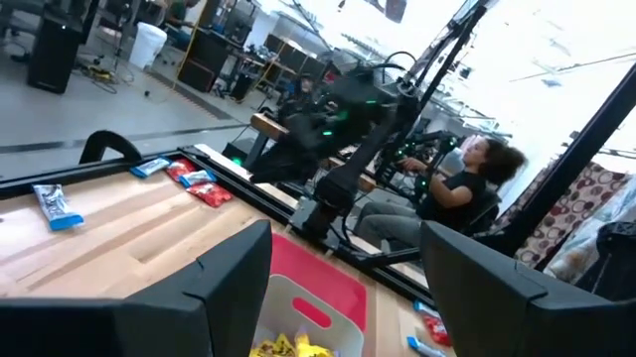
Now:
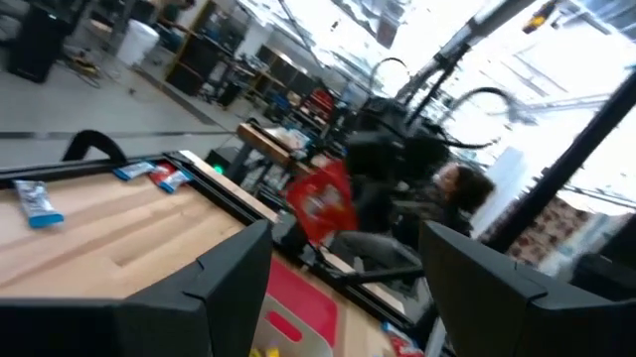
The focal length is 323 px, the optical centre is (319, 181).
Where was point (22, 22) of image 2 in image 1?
[36, 36]
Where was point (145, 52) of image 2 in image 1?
[155, 53]
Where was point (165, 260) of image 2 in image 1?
[187, 253]
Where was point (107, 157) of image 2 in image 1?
[122, 155]
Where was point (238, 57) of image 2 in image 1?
[246, 48]
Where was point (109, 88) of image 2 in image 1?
[125, 92]
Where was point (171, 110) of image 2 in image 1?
[186, 108]
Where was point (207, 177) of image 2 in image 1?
[223, 168]
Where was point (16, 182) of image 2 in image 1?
[35, 187]
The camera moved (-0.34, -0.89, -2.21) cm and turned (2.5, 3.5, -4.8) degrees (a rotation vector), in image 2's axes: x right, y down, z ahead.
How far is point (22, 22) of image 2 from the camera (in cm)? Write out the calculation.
Match in image 1: (36, 36)
Lens distortion: small
Without the rotation = (36, 36) rotated by (-2.5, -3.5, 4.8) degrees = (19, 20)
Parallax in x = 19 − 22 = -3 px, too small to triangulate
Depth by eye ≈ 244.9 cm
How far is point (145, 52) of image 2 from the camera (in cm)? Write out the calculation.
Match in image 1: (155, 53)
Lens distortion: small
Without the rotation = (155, 53) rotated by (-2.5, -3.5, 4.8) degrees = (144, 51)
Parallax in x = 144 − 145 = -1 px, too small to triangulate
Depth by eye ≈ 459.2 cm
